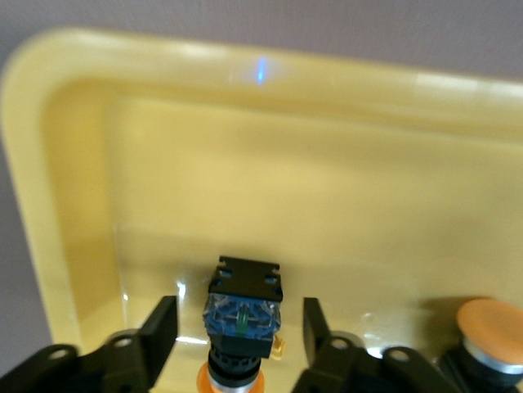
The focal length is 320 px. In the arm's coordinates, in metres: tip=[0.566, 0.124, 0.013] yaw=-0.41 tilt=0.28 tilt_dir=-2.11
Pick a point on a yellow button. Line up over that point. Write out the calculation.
Yellow button: pixel (242, 315)
Spot straight below the gripper: (242, 313)
Gap right in the picture ≈ 0.001 m
Gap up in the picture ≈ 0.011 m
Picture right, in the arm's axes = (cos(yaw), sin(yaw)) = (cos(-0.41), sin(-0.41)) = (0.917, -0.399)
Picture up, in the arm's axes = (-sin(yaw), cos(yaw)) = (0.399, 0.917)
Move = gap right × picture right + gap up × picture up = 0.001 × (0.917, -0.399) + 0.011 × (0.399, 0.917) = (0.005, 0.010) m
New position = tip + move = (0.566, 0.124) + (0.005, 0.010) = (0.571, 0.134) m
Length of the move = √(0.005² + 0.010²) = 0.011 m
Lined up already (within 0.02 m)? 0.011 < 0.02, so yes
